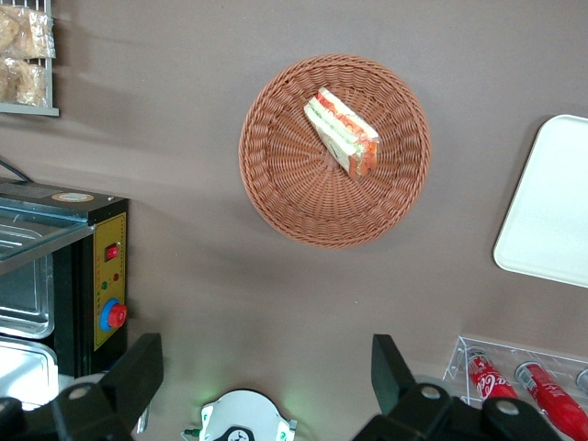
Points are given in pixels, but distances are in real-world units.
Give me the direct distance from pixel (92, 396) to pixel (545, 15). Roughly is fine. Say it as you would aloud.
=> Twenty-eight inches.
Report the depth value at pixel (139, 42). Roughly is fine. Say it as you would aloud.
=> Twenty-three inches.
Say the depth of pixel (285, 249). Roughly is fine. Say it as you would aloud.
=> Twenty-six inches.
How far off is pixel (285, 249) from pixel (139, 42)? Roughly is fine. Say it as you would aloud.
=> Seventeen inches.
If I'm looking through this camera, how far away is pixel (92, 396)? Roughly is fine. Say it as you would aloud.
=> Four inches.
